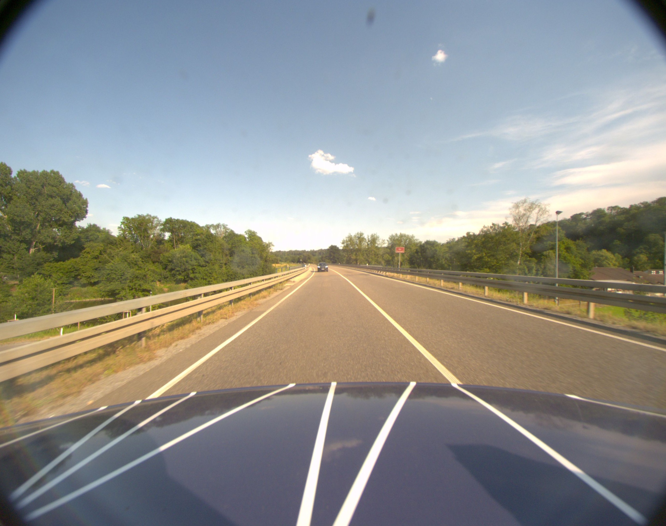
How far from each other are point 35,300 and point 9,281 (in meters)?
52.2

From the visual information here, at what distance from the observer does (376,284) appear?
51.4 feet

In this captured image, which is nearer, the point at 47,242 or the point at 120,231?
the point at 47,242

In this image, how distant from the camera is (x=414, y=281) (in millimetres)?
17745

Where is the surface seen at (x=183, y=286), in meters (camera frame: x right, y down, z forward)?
(-48.52, 6.79, 75.40)

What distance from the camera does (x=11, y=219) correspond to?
195 feet

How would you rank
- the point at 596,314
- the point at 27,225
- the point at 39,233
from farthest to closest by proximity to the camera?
the point at 39,233 > the point at 27,225 > the point at 596,314

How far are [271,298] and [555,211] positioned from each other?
52.0 metres

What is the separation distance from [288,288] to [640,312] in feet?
47.1

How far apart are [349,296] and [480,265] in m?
35.5

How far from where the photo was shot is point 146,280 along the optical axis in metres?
68.8

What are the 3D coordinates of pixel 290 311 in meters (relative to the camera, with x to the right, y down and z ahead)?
(-1.54, 1.63, 8.29)

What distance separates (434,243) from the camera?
60.8 m

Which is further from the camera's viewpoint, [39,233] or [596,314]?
[39,233]

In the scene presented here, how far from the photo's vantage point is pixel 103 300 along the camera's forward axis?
6441cm

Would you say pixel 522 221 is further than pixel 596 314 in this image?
Yes

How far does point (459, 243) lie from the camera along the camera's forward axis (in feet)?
145

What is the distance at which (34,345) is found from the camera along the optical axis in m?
2.81

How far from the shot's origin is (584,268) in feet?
148

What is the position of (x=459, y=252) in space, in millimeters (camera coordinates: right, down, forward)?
(23042, -2477, 43140)

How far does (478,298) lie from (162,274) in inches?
3611

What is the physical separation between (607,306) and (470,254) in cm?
3647

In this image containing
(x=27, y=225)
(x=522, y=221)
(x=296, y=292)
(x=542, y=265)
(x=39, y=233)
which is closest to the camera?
(x=296, y=292)
